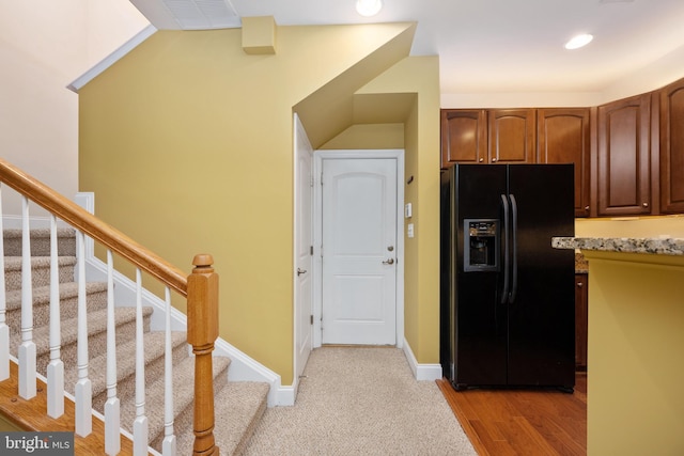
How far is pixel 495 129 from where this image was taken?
259cm

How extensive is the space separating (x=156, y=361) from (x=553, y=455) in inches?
89.9

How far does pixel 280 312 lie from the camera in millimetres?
2041

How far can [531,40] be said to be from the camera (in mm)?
2172

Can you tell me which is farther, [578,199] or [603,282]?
[578,199]

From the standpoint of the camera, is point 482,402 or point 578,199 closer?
point 482,402

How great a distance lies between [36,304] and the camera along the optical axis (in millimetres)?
1455

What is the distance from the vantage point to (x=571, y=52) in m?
2.33

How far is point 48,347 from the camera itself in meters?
1.31

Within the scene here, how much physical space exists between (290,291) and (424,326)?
1.15 m

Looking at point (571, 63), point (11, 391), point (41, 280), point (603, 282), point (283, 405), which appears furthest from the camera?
point (571, 63)

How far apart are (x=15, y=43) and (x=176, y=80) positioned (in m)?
1.14

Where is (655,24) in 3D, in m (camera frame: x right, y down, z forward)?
(2.19, -1.42, 2.03)

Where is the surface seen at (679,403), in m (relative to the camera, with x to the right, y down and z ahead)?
(0.85, 0.44, 0.73)

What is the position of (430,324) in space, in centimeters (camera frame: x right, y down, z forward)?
(72, 79, 238)

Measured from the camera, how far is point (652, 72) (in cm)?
249

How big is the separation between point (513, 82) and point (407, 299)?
7.69 feet

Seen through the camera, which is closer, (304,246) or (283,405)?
(283,405)

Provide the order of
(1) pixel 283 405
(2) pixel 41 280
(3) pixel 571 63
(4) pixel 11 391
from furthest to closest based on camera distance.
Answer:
(3) pixel 571 63 > (1) pixel 283 405 > (2) pixel 41 280 > (4) pixel 11 391

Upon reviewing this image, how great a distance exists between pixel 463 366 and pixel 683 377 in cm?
162

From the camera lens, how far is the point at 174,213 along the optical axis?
2084 mm

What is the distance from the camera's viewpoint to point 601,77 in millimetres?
2688

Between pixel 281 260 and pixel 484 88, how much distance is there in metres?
2.61
